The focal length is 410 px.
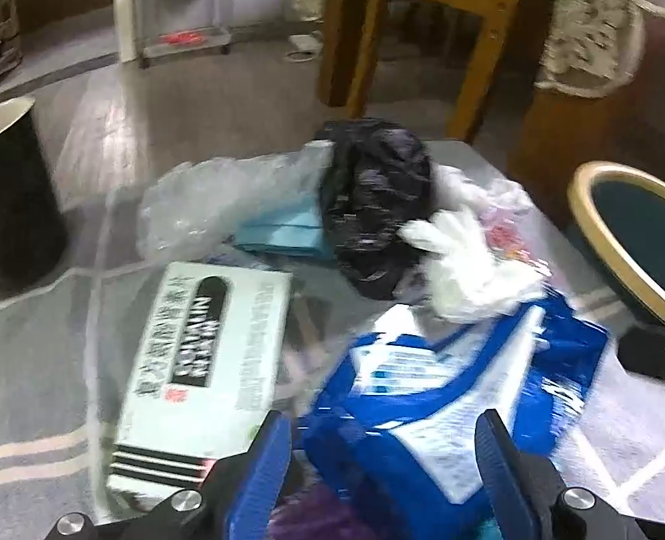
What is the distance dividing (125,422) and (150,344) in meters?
0.04

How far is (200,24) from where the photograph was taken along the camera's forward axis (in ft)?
4.52

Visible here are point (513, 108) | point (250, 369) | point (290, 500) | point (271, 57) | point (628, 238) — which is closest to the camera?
point (290, 500)

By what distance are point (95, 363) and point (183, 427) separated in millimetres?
82

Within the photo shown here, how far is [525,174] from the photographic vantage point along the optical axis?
1.661 ft

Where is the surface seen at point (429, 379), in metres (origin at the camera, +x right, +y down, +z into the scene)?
(0.042, 0.047, 0.170)

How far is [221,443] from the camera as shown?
161 mm

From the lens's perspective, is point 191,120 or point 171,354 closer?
point 171,354

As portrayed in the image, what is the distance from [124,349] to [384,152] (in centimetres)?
19.8

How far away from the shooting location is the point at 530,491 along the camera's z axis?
67mm

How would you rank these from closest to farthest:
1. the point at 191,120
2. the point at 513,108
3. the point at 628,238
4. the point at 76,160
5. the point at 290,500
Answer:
the point at 290,500 < the point at 628,238 < the point at 76,160 < the point at 191,120 < the point at 513,108

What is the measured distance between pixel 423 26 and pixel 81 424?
1857 millimetres

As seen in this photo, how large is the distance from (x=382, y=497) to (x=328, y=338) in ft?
0.38

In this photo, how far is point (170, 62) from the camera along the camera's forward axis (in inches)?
50.86

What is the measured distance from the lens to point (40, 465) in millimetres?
157

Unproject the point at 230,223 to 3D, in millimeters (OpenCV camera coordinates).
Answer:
(-62, -29, 246)

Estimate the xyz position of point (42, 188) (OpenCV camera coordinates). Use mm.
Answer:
(-199, -62, 228)

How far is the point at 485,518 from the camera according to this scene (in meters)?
0.12

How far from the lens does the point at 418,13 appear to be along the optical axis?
60.33 inches

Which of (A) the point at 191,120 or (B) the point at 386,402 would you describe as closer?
(B) the point at 386,402

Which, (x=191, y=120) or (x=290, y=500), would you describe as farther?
(x=191, y=120)

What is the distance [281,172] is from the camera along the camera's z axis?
249mm

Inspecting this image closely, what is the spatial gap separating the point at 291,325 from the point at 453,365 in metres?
0.10
